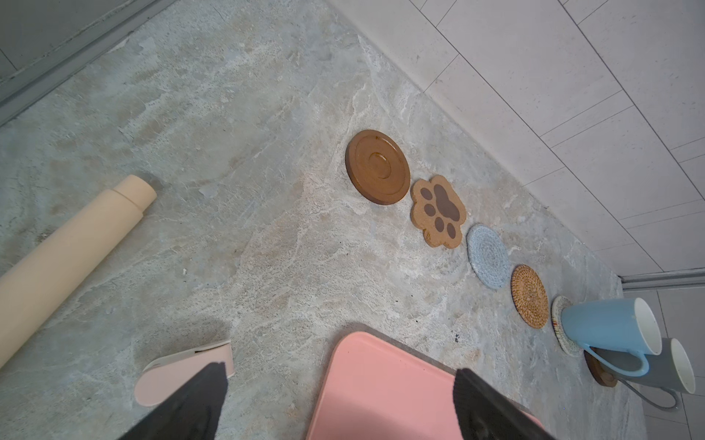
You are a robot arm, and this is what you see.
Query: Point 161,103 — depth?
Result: roughly 0.26 metres
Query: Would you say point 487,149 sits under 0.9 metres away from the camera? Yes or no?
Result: yes
